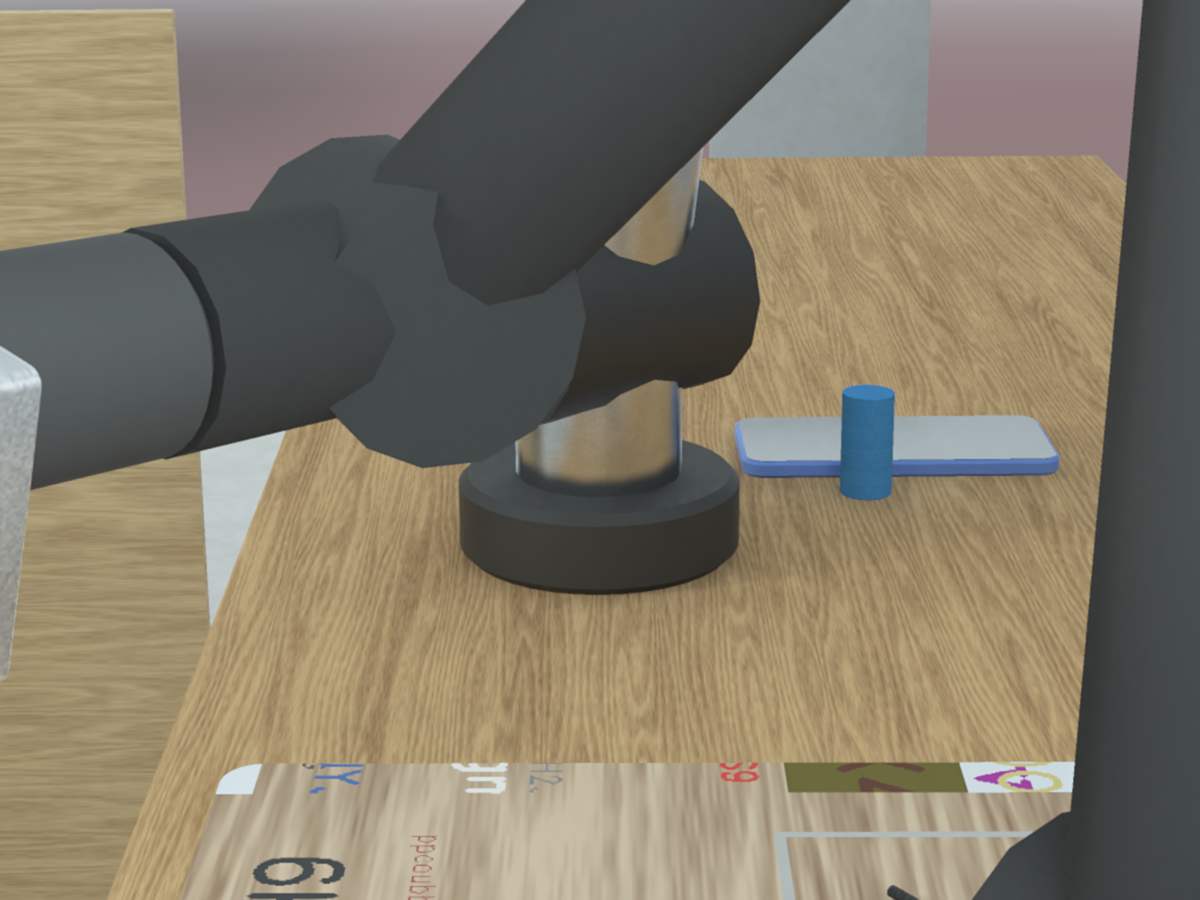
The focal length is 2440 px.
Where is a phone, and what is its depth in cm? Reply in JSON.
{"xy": [911, 446], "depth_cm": 115.5}
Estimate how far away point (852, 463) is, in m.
1.103
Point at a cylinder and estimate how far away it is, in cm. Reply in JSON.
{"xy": [867, 442], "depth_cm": 109.7}
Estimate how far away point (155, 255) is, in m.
0.456
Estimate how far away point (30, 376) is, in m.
0.381
